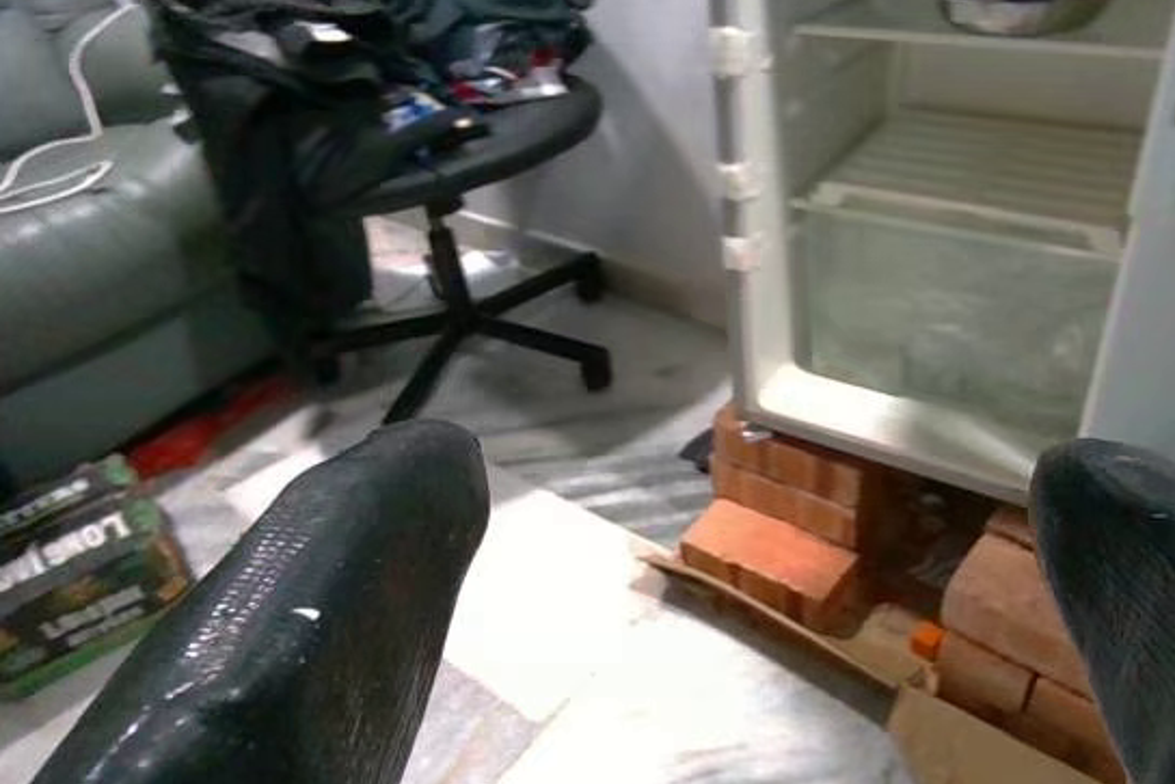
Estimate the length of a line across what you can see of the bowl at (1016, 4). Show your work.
True size ≈ 13.5 cm
Opposite edges: (938, 4), (1109, 4)
Size in pixels = 1109 − 938 = 171 px
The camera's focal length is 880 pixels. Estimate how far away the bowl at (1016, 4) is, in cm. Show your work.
Distance = focal length × true size ÷ size in pixels = 880 × 13.5 ÷ 171 = 69.5 cm
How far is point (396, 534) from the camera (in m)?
0.074
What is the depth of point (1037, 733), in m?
0.814
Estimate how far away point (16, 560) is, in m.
0.996
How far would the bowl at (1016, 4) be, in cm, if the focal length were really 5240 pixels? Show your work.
Distance = focal length × true size ÷ size in pixels = 5240 × 13.5 ÷ 171 = 413.7 cm
